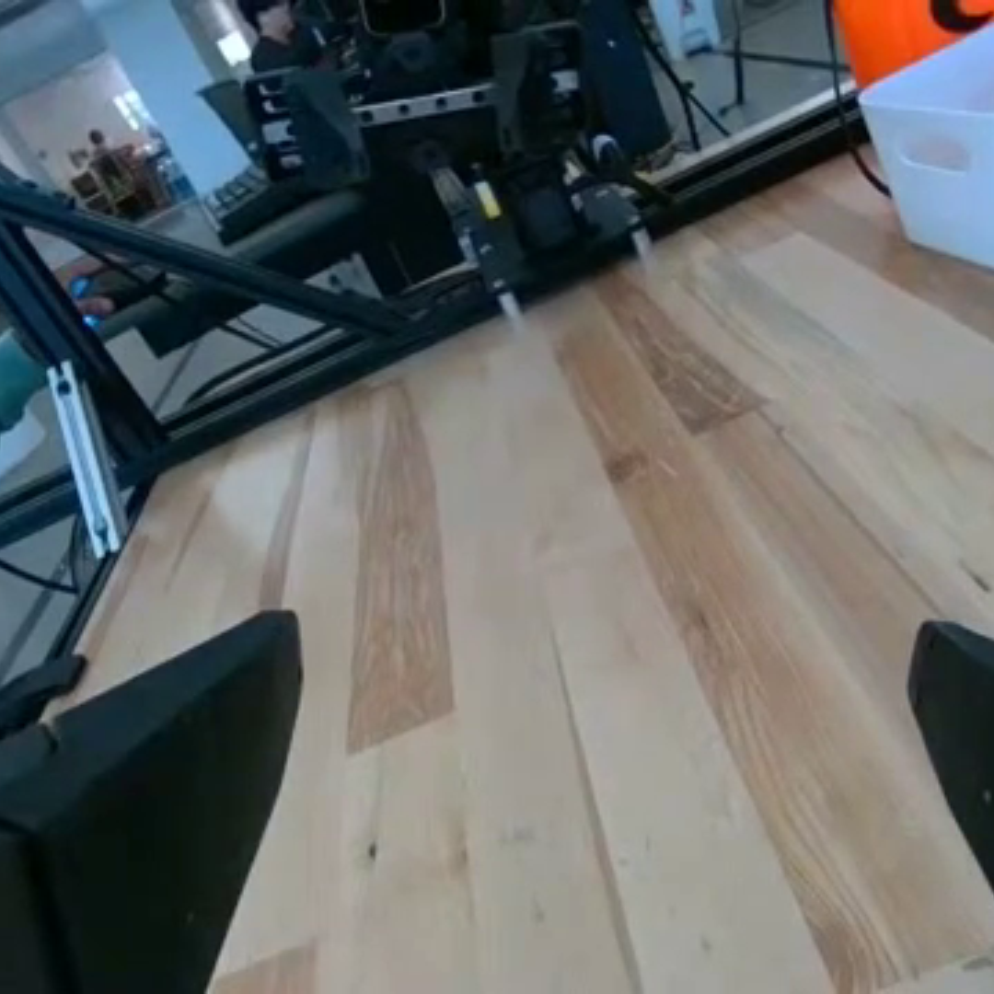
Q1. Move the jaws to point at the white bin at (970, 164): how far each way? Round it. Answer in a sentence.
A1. That's 19 cm to the right and 6 cm up.

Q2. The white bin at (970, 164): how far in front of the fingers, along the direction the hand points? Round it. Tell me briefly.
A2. 34 cm.

